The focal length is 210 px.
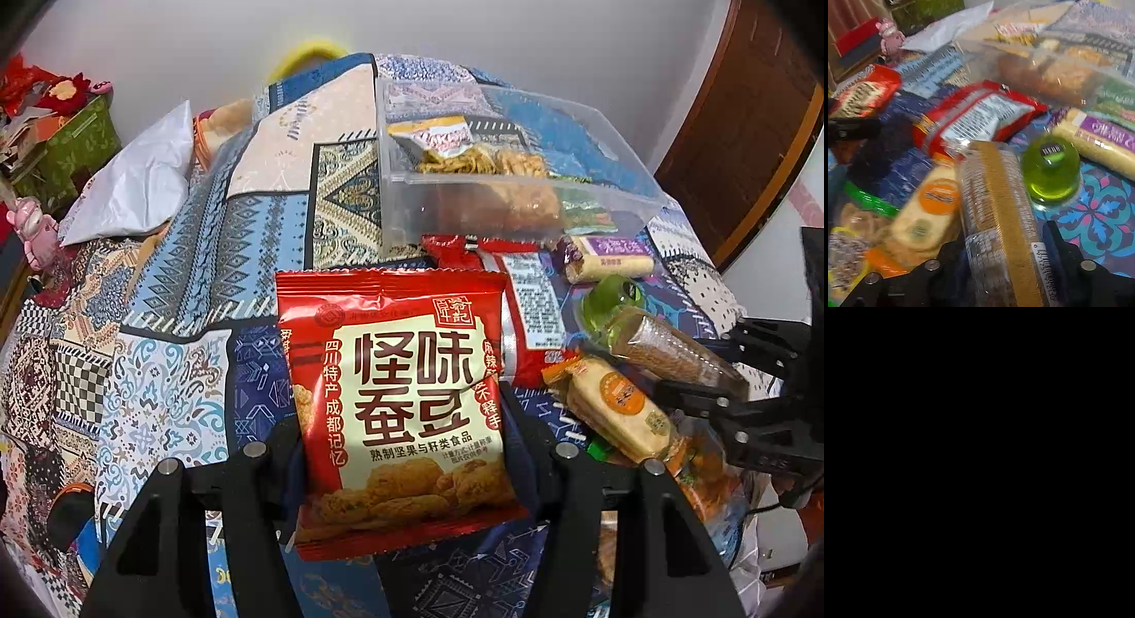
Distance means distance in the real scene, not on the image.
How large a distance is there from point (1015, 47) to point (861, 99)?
0.149m

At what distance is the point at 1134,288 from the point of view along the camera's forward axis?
51 mm

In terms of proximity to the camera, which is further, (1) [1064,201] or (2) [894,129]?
(2) [894,129]

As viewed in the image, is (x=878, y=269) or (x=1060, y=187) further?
(x=1060, y=187)

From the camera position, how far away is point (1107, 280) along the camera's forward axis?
0.056 m

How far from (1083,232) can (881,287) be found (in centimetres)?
12.8

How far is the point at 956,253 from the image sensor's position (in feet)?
0.280

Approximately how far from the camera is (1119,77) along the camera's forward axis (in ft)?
0.403

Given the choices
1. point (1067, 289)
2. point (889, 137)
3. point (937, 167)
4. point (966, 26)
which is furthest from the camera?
point (966, 26)

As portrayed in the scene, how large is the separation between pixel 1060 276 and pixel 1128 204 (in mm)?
101

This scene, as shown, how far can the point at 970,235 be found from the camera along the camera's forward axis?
0.319 feet

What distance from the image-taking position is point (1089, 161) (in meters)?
0.157

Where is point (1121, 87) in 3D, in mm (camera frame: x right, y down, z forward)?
(104, -55, 126)

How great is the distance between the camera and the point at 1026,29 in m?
0.213

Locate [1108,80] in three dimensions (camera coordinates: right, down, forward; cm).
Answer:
(9.6, -6.0, 13.2)

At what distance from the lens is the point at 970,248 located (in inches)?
3.66

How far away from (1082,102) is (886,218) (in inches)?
7.46

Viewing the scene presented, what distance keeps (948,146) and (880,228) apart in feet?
0.285

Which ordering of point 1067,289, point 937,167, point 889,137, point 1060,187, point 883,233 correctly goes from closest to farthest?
point 1067,289
point 883,233
point 1060,187
point 937,167
point 889,137

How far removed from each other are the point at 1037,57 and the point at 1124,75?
0.143 m

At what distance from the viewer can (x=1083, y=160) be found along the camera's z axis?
0.160 metres

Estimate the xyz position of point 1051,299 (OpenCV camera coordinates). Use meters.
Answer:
(0.029, 0.064, 0.070)

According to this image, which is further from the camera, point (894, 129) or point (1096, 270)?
point (894, 129)
